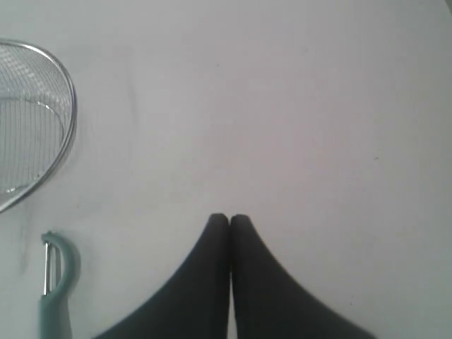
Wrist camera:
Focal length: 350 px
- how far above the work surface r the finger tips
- 23.0 centimetres
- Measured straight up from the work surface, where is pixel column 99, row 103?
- 0.0 centimetres
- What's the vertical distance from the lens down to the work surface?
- 35.4 centimetres
